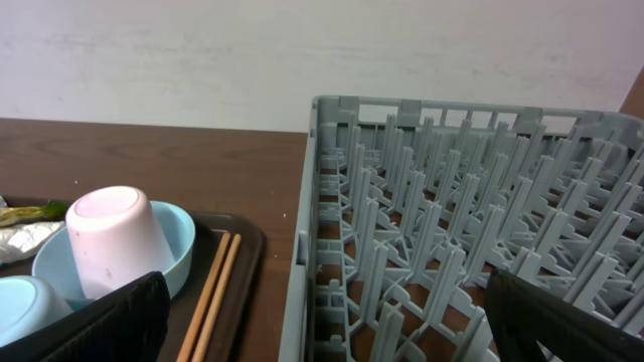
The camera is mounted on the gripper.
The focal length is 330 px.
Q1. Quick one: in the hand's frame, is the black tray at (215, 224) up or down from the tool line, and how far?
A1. down: 128 millimeters

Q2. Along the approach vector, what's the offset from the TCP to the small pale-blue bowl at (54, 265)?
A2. 140 millimeters

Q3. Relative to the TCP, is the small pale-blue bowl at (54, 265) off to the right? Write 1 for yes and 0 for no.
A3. 0

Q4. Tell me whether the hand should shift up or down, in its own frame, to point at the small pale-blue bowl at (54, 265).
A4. down

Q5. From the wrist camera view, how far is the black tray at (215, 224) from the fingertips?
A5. 297 millimeters

